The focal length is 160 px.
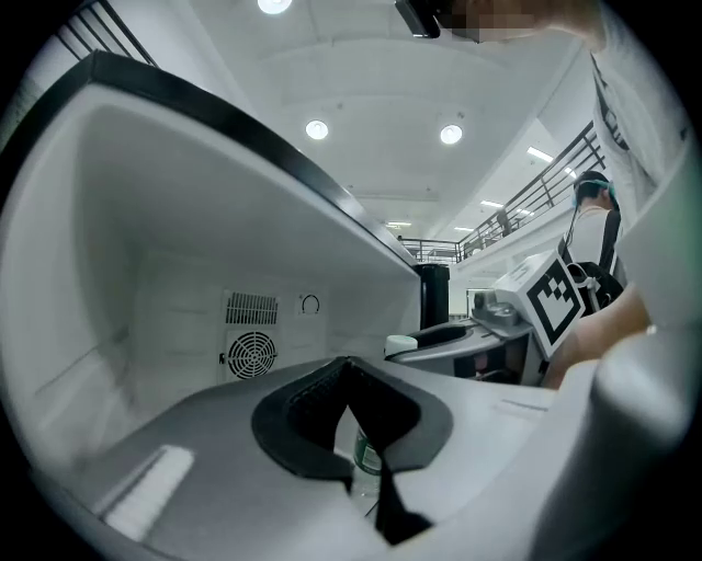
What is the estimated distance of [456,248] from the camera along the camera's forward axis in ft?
19.565

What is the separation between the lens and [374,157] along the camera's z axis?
472.7 cm

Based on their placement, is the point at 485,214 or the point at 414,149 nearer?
the point at 414,149

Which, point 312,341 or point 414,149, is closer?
point 312,341

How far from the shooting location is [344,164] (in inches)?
201.01

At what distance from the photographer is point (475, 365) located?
108mm

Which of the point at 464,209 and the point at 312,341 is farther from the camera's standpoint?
the point at 464,209

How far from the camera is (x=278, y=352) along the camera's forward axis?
26.8 cm

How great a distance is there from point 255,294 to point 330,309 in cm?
17.0

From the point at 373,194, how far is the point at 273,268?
722.2 cm

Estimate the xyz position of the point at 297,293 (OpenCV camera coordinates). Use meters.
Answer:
(-0.096, 0.035, 0.312)

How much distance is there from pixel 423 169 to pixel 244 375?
21.902 feet

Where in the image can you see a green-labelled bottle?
[368, 451]

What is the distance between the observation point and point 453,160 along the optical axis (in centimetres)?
422.7

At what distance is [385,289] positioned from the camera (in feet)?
1.035

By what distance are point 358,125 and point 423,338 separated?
18.083 feet

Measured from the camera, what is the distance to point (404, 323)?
286 mm

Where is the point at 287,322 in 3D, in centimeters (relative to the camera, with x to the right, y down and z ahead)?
(-11.1, 8.8, 29.3)
